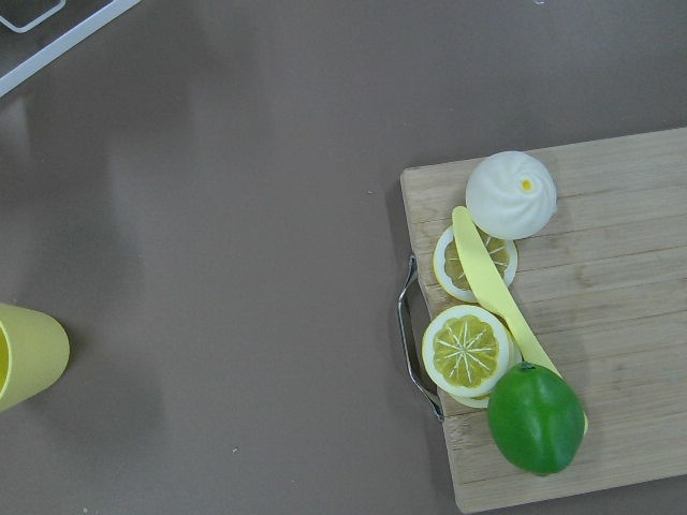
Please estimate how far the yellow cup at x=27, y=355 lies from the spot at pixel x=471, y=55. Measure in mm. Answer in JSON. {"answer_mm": 368}
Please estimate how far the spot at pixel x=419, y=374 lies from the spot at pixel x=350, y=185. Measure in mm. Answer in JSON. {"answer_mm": 147}
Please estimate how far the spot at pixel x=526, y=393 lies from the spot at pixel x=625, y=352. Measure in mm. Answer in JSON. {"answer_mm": 101}
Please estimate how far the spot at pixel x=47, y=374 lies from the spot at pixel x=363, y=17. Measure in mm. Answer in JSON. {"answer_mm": 342}
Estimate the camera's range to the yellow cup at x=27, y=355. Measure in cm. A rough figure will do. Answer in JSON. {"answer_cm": 29}
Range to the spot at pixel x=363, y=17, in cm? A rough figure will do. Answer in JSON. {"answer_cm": 39}
